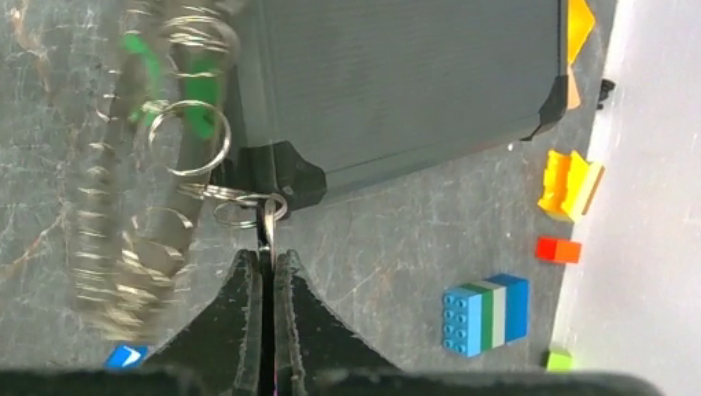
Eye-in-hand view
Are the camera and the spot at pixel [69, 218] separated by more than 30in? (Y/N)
N
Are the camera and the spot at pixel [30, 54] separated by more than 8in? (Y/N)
Y
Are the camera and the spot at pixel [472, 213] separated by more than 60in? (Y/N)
N
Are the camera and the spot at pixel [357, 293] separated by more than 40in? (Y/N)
N
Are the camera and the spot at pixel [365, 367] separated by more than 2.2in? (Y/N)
Y
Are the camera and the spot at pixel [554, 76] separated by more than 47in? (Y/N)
N
